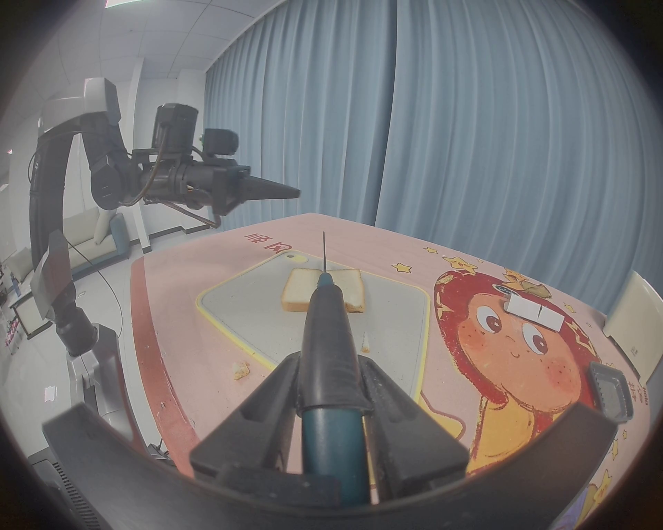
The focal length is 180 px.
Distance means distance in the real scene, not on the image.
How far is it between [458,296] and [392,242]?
0.739ft

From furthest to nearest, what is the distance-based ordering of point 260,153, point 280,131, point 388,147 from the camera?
point 260,153 > point 280,131 > point 388,147

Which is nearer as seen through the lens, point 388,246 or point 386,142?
point 388,246

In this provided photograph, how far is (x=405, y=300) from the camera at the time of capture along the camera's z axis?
224mm

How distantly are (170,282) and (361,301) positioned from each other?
0.918 ft

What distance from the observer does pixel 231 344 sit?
147 millimetres

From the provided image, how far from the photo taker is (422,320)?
19.0 centimetres

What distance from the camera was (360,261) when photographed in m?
0.326

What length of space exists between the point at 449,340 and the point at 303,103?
1553 millimetres

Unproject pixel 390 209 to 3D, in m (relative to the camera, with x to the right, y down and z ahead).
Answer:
(0.326, -0.304, 0.945)

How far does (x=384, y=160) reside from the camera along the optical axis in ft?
2.933

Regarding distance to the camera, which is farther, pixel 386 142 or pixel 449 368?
pixel 386 142

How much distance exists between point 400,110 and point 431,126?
0.592 ft

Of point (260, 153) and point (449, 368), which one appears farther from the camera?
point (260, 153)

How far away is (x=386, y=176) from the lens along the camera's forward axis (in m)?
0.871

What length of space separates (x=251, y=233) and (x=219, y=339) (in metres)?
0.327

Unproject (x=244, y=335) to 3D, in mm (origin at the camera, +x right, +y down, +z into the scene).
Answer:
(-83, 68, 157)

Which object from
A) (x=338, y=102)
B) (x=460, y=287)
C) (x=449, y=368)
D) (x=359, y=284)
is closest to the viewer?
(x=449, y=368)

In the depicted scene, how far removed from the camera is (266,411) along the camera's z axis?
49 millimetres

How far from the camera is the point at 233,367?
0.414 feet

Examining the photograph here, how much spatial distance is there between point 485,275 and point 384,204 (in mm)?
720

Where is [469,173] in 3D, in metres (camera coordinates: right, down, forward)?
(0.644, -0.427, 0.653)

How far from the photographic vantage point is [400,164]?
0.834 m
